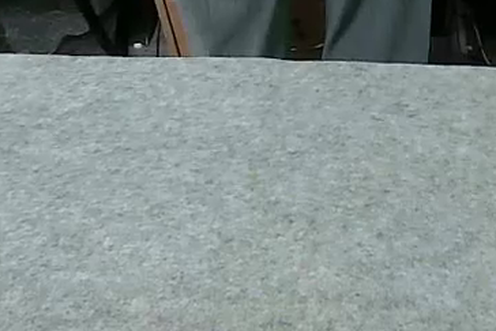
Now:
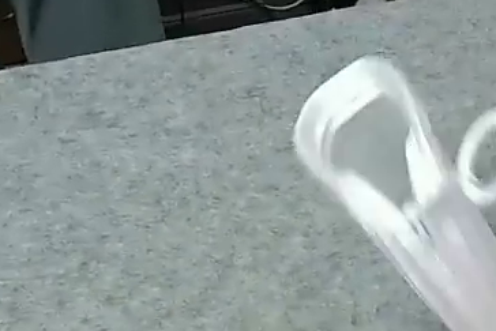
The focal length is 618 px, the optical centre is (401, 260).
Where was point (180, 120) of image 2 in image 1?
[463, 124]
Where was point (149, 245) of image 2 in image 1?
[418, 208]
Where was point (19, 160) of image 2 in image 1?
[341, 124]
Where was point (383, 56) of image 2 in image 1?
out of view
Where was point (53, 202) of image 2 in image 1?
[358, 159]
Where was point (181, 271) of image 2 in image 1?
[438, 234]
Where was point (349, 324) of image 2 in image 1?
out of view
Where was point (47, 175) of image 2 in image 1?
[357, 139]
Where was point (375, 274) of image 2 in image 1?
out of view
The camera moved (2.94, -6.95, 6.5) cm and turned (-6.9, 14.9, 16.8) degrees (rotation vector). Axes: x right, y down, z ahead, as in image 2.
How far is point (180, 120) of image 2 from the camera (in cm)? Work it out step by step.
Match in image 1: (463, 124)
Lens distortion: small
Corrected for the turn = (463, 124) rotated by (6.9, -14.9, -16.8) degrees = (247, 52)
Parallax in y = 52 - 120 = -68 px
Pixels from centre = 52 - 260 = -208 px
Depth = (focal length * move down - pixels from centre * move ahead) / parallax = (618 * (-6.95) - (-208) * 6.5) / (-68) = (-4295.1 - (-1352)) / (-68) = -2943.1 / (-68) = 43.3 cm
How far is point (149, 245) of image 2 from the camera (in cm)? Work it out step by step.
Match in image 1: (418, 208)
Lens distortion: small
Corrected for the turn = (418, 208) rotated by (6.9, -14.9, -16.8) degrees = (228, 151)
Parallax in y = 151 - 245 = -94 px
Pixels from centre = 151 - 260 = -109 px
Depth = (focal length * move down - pixels from centre * move ahead) / parallax = (618 * (-6.95) - (-109) * 6.5) / (-94) = (-4295.1 - (-708.5)) / (-94) = -3586.6 / (-94) = 38.2 cm
